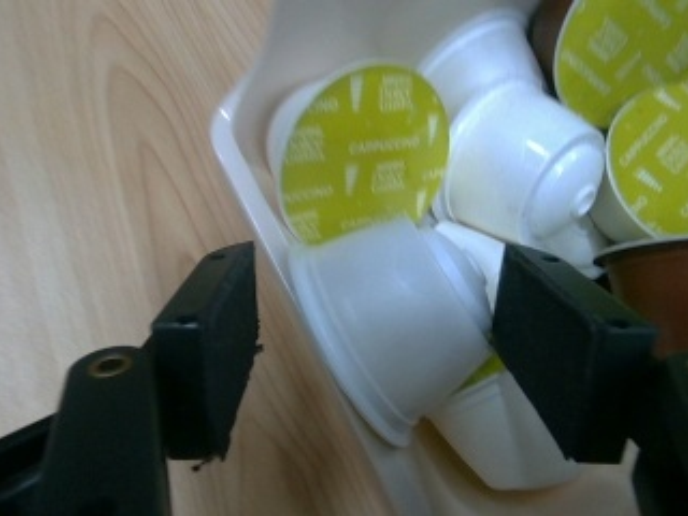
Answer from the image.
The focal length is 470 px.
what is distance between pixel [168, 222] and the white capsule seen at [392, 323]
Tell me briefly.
Close to 4.1 inches.
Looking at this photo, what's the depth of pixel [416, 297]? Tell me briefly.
Close to 3.3 inches.
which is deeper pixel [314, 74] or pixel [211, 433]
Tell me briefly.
Pixel [314, 74] is further.
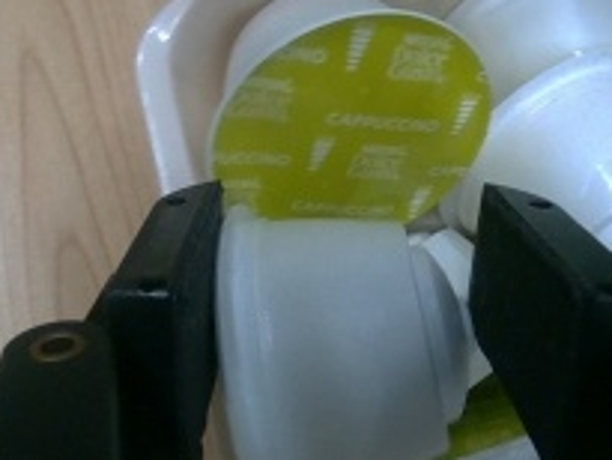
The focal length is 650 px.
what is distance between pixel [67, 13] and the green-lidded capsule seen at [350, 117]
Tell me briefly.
Close to 3.9 inches.
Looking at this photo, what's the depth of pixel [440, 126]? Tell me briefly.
Close to 4.6 inches.
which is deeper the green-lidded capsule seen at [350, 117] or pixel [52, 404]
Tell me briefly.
The green-lidded capsule seen at [350, 117] is further.
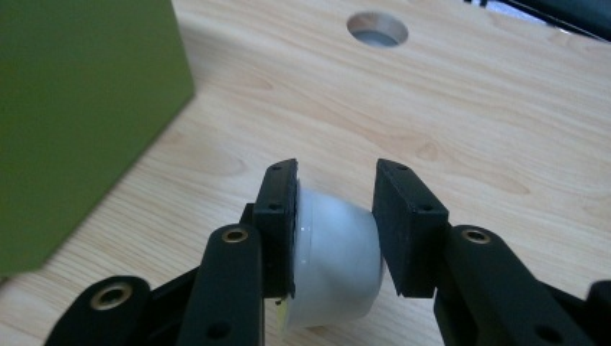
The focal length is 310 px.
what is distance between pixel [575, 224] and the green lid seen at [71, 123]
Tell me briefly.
Close to 9.7 inches.
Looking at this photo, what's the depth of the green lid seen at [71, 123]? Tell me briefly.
Close to 4.8 inches.
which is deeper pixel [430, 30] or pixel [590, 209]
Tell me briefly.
Pixel [430, 30] is further.
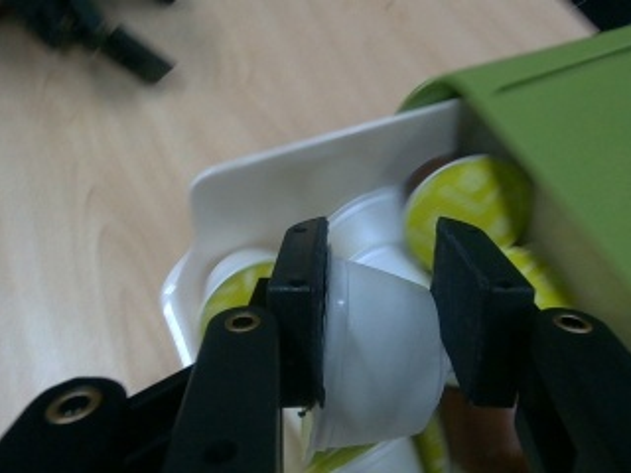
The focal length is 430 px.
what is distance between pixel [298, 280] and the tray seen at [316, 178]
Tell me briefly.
Close to 3.7 inches.
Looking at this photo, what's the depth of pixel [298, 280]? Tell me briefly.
Close to 3.0 inches.
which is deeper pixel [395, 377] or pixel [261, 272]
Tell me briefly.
Pixel [261, 272] is further.
